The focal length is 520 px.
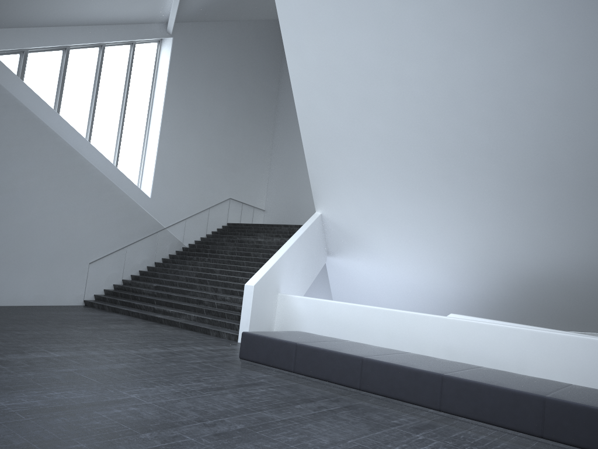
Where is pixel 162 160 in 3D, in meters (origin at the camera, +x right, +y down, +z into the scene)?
(-4.89, -2.28, 18.48)

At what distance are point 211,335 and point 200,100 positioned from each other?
1144 centimetres

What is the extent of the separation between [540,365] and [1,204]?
41.5 ft

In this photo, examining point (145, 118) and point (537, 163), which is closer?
point (537, 163)

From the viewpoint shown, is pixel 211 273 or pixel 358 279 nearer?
pixel 211 273

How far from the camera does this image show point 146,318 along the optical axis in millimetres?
13546

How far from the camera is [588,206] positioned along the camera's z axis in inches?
396

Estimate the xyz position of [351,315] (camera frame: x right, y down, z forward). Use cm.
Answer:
(117, 204, 1164)

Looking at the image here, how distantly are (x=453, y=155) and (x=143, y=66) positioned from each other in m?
11.8

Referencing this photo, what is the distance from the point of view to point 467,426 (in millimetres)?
6026

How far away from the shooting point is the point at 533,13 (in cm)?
828

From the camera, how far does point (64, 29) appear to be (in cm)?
1434

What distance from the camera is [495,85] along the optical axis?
31.5 ft

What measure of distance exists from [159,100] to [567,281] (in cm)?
1416

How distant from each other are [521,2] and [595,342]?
5.68 m

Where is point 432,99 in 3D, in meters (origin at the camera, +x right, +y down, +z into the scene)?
(2.78, -2.60, 10.79)

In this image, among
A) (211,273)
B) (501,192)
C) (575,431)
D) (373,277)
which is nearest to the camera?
(575,431)

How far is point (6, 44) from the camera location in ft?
42.0

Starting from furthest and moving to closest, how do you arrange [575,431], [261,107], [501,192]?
[261,107] → [501,192] → [575,431]

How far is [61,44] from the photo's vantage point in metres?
14.3

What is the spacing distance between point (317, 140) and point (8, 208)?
26.9 ft

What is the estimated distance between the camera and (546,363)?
354 inches

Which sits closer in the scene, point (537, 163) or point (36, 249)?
point (537, 163)
